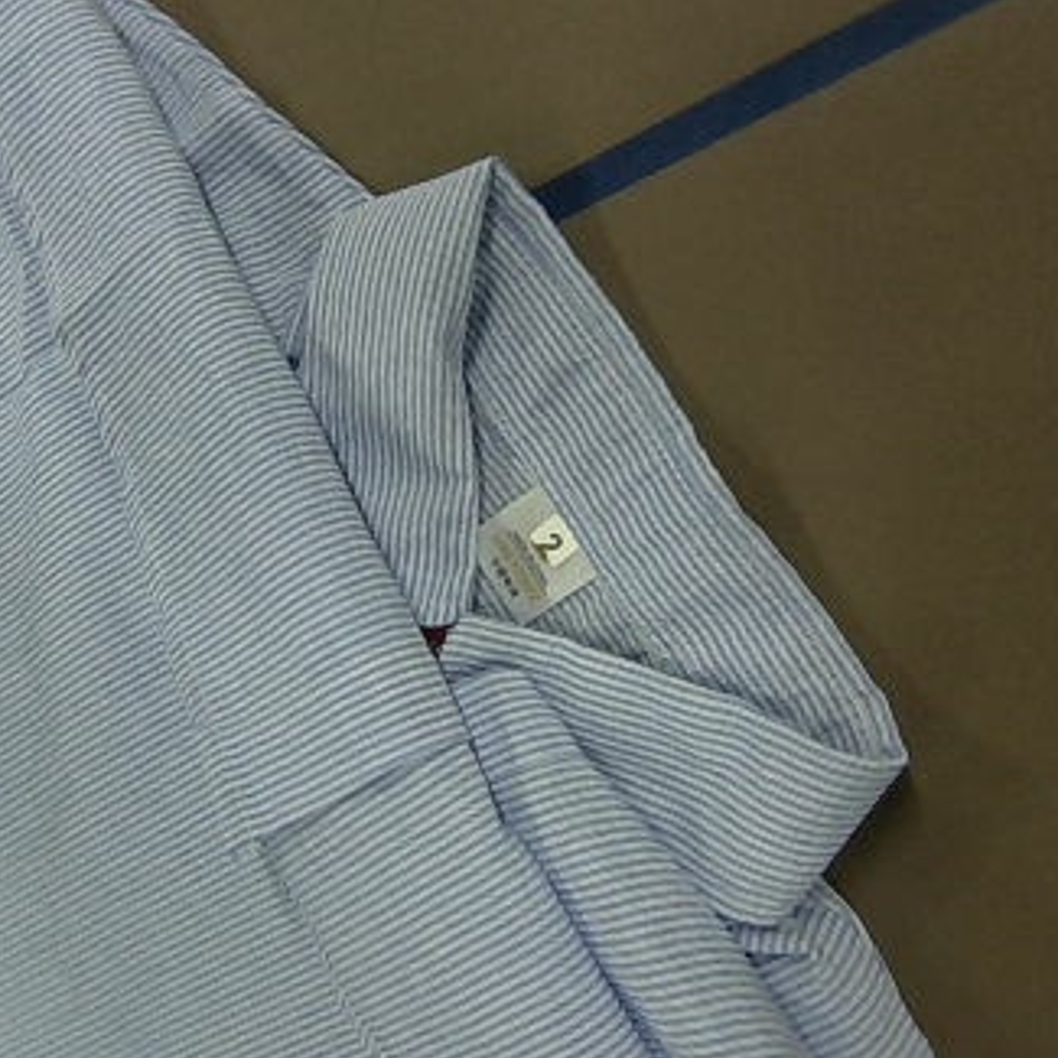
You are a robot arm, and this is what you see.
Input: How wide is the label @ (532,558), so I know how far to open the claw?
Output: 2.2cm.
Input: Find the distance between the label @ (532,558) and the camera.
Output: 34.3cm.
